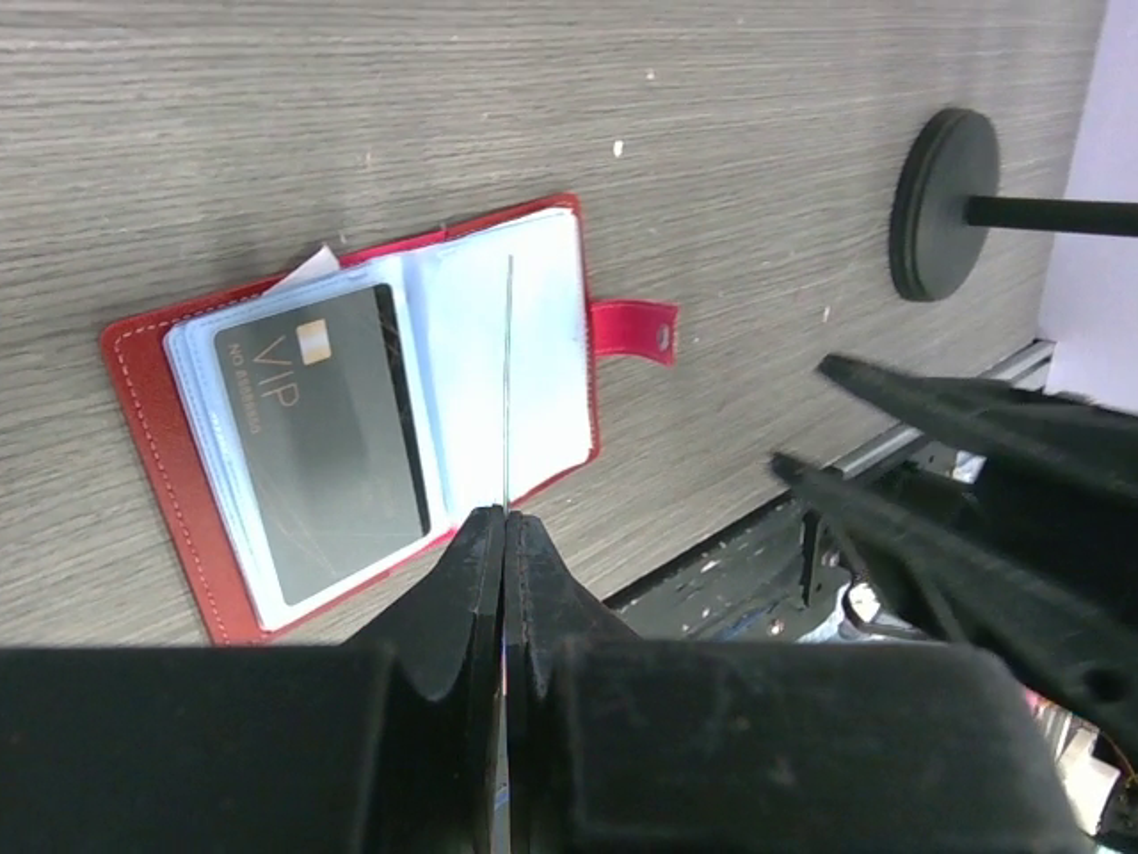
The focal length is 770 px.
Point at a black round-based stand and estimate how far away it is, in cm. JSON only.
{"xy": [945, 212], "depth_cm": 42.9}
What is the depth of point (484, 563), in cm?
11.1
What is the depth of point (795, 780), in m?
0.030
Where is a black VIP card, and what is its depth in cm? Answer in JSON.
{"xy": [312, 360], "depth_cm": 21.0}
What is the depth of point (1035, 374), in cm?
68.0
